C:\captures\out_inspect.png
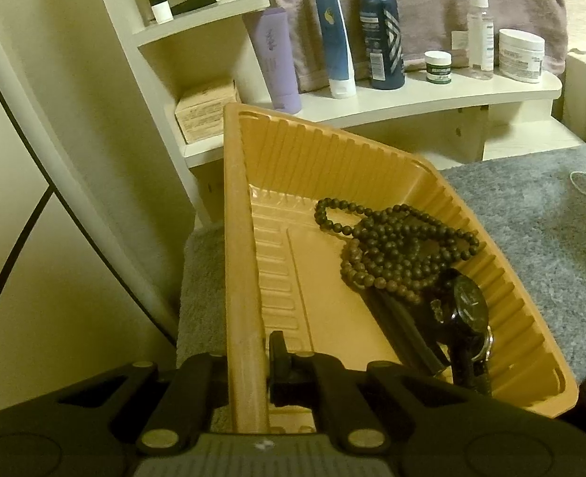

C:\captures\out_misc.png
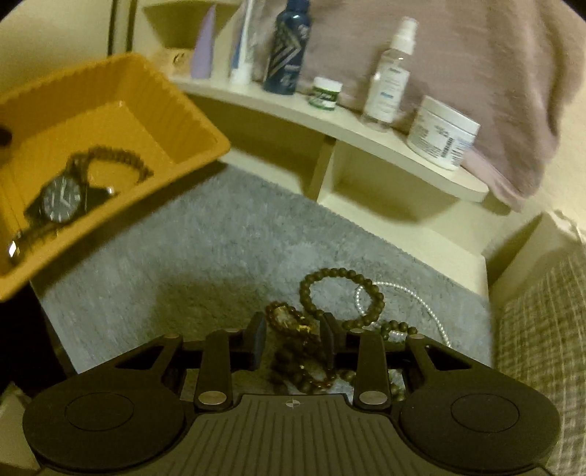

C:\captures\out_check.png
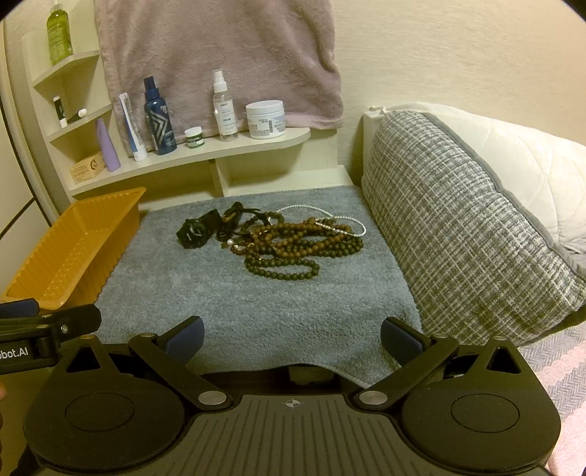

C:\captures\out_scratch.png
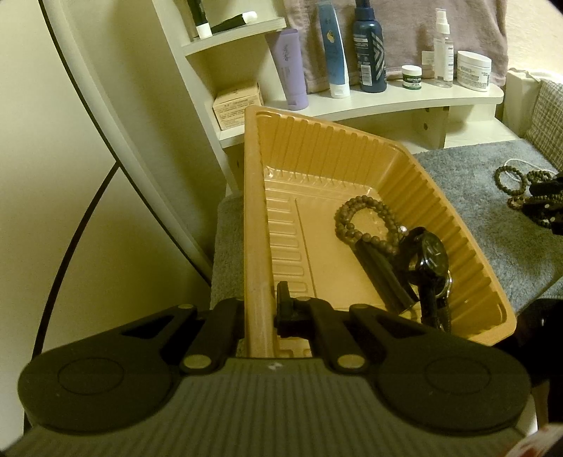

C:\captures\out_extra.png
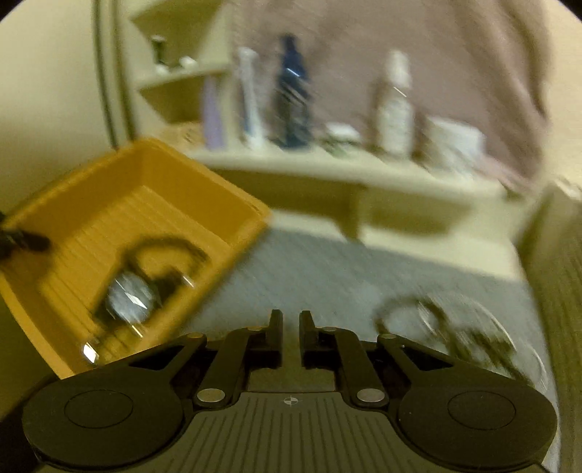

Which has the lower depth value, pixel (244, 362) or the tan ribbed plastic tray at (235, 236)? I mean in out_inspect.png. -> Pixel (244, 362) is nearer.
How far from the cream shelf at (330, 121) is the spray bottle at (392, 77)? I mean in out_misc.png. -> About 7.8 cm, straight-line.
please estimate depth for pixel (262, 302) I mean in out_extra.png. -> 24.9 cm, roughly.
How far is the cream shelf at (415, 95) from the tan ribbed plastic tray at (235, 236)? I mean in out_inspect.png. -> approx 27.5 cm
